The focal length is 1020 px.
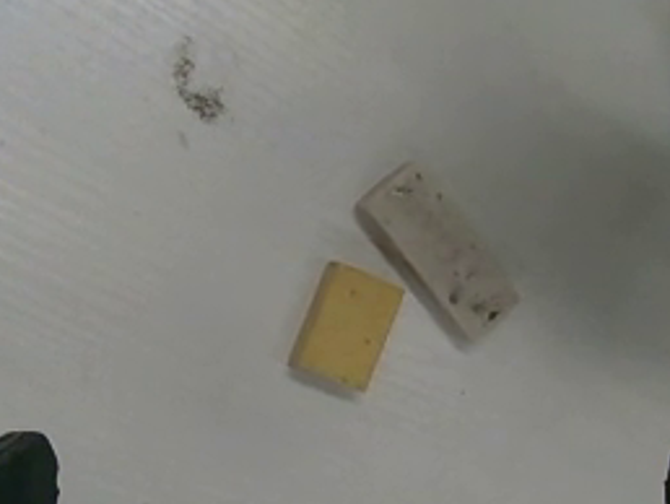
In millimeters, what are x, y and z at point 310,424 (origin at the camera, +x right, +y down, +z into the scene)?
(-7, 51, 295)

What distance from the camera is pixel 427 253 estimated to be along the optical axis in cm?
29.4

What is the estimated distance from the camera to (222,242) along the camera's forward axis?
28.6 centimetres

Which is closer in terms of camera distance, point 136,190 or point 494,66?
point 136,190

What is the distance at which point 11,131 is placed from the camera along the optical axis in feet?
0.89

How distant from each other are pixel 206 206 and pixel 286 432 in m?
0.07

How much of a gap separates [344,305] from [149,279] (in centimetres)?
5.4

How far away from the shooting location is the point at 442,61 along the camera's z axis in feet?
0.99

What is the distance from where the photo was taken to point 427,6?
30.1cm

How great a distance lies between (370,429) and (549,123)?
0.11m

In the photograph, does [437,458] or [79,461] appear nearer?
[79,461]

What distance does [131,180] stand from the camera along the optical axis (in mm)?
279

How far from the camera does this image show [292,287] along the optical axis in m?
0.29

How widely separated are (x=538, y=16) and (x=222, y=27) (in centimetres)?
9.7

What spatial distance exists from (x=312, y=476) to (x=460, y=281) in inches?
2.83

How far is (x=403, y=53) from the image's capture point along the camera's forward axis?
300 millimetres

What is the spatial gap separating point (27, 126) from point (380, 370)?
11.9cm

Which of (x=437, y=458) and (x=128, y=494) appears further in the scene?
(x=437, y=458)

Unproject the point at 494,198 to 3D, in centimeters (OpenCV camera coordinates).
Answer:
(4.9, -1.6, 30.9)

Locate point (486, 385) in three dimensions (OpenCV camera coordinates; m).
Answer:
(0.047, 0.041, 0.310)

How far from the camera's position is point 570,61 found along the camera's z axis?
1.033 ft
